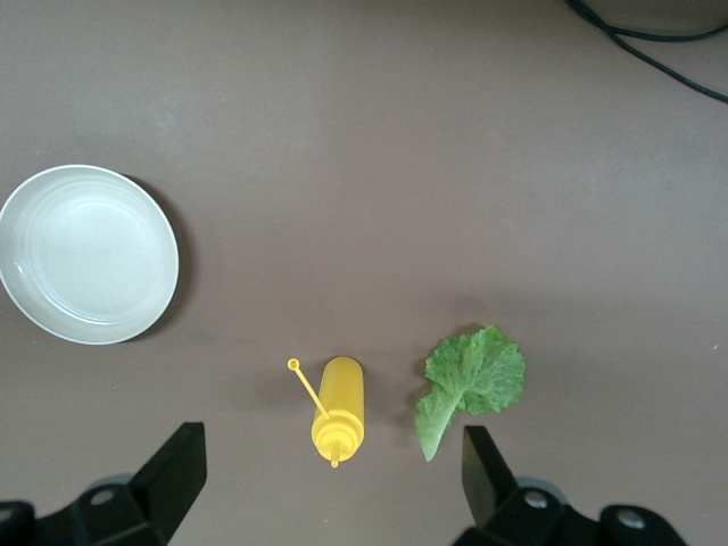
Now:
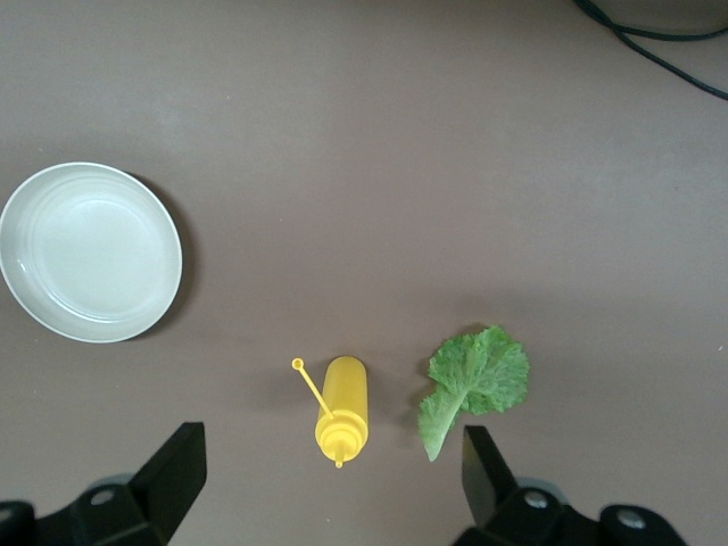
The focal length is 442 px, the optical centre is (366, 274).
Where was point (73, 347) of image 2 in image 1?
[70, 349]
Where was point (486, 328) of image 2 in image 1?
[482, 328]
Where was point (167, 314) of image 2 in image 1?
[164, 316]
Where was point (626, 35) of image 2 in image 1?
[618, 36]
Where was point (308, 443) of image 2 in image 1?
[305, 443]
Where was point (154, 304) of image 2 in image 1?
[150, 306]
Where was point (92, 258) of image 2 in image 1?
[89, 260]
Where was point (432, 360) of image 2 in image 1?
[429, 360]
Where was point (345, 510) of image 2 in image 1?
[342, 510]
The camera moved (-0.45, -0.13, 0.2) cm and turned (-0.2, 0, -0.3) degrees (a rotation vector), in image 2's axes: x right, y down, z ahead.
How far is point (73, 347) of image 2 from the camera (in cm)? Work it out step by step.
Same point in image 1: (70, 349)
Lens distortion: small
Without the rotation = (70, 349) rotated by (0.2, 0, 0.3) degrees = (70, 346)
Parallax in x = 70 − 73 = -3 px, too small to triangulate
Depth ≈ 51.9 cm
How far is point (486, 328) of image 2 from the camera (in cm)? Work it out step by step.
Same point in image 1: (482, 328)
Lens distortion: small
Without the rotation = (482, 328) rotated by (0.2, 0, 0.3) degrees = (482, 327)
Parallax in x = 482 − 486 = -4 px, too small to triangulate
Depth ≈ 52.1 cm
